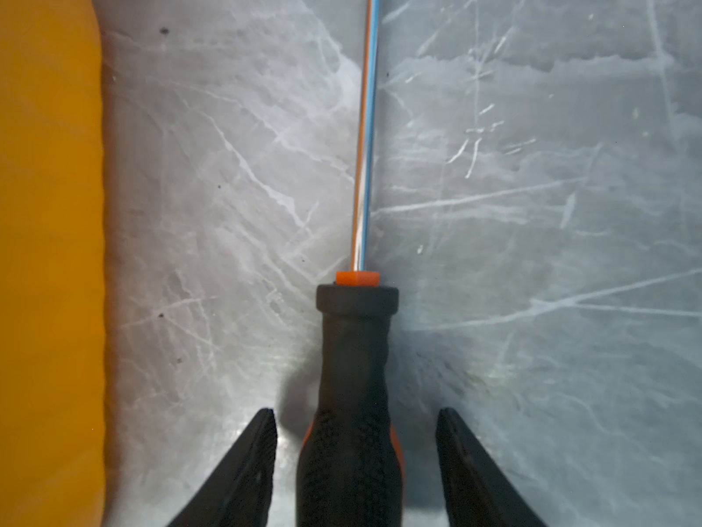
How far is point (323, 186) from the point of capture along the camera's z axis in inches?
4.06

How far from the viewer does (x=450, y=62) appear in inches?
3.83

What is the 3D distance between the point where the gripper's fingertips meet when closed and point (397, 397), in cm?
1.5

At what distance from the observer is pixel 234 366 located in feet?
0.349

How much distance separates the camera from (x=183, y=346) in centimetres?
10.8

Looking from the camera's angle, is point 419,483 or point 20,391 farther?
point 419,483

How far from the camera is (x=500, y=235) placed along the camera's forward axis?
0.313ft

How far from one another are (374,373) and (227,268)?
0.202ft

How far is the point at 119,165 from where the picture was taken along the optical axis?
0.364 ft

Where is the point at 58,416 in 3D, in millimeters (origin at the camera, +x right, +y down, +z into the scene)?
(-83, 41, 89)

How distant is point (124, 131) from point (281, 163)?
0.060m

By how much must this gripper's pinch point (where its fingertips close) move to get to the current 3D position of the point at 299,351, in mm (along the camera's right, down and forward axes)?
(-21, -20, 8)

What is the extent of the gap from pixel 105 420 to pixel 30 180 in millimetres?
80

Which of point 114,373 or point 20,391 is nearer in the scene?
point 20,391

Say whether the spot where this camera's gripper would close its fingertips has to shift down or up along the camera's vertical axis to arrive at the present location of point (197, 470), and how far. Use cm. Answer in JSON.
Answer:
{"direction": "down", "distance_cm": 1.9}

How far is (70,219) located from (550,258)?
15.1 cm

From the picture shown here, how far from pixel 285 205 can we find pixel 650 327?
12.5cm

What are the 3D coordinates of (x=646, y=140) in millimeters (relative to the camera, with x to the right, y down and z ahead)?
(95, -37, 89)

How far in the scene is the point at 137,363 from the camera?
11.0cm

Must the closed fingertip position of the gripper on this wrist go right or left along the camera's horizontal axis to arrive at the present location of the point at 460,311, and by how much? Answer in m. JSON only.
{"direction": "right", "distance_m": 0.033}

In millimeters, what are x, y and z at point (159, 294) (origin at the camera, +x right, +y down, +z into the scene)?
(-68, 10, 109)

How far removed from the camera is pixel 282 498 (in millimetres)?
105

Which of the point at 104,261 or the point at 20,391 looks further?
the point at 104,261

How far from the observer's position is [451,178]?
9.7 centimetres

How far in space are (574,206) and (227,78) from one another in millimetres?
126
